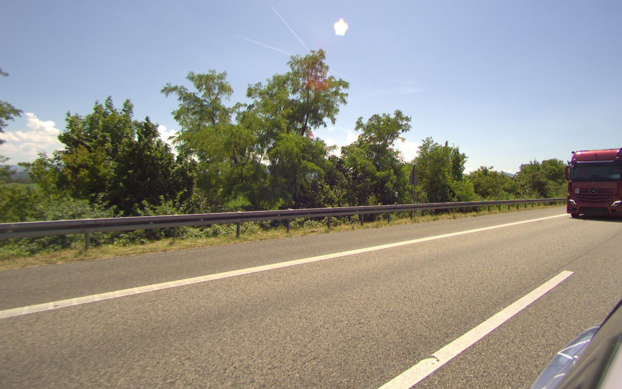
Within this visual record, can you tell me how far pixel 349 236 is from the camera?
10.4 m

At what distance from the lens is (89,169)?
11.0 m

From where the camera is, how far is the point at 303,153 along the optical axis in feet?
56.1

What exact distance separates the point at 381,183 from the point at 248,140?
28.2 feet

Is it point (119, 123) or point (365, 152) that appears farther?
point (365, 152)

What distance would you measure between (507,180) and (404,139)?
20.5 metres

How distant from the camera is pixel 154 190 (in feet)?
38.4

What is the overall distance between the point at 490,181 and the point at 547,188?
586 inches

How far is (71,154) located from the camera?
10.8 meters

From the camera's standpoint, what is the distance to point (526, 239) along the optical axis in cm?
1008

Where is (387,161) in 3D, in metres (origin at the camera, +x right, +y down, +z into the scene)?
(4.69, -1.98, 20.35)

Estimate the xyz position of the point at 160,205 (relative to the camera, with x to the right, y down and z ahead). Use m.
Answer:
(-4.87, 0.34, 10.54)

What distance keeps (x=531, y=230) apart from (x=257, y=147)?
39.6 feet

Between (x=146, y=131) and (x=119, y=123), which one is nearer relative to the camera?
(x=146, y=131)

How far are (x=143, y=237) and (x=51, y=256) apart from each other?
3.25 metres

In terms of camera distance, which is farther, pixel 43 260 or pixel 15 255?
pixel 15 255

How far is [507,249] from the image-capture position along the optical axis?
8330 millimetres

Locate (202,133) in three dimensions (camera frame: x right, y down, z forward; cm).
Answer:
(-508, -273, 1524)

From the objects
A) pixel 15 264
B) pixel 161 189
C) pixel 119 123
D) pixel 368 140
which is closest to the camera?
pixel 15 264

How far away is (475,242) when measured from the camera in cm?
929

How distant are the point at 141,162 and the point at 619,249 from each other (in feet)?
47.5

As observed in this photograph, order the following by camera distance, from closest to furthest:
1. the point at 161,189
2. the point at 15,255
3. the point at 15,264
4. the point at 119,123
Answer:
the point at 15,264, the point at 15,255, the point at 161,189, the point at 119,123

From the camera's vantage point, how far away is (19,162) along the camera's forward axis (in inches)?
376
